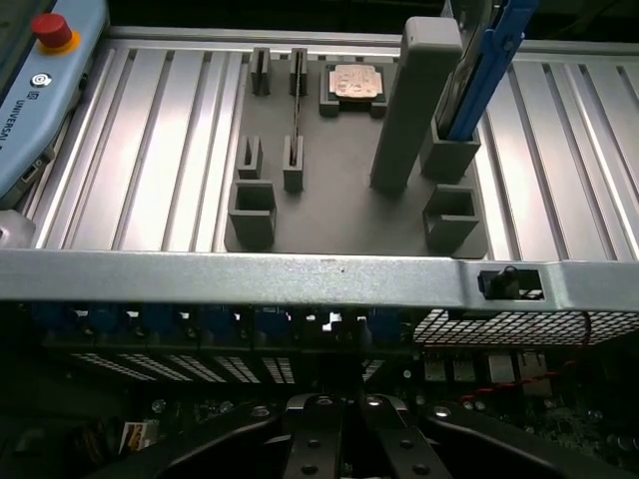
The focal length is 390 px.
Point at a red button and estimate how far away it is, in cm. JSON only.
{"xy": [50, 27], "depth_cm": 34.5}
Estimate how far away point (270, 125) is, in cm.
36.6
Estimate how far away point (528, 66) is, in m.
0.42
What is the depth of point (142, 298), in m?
0.12
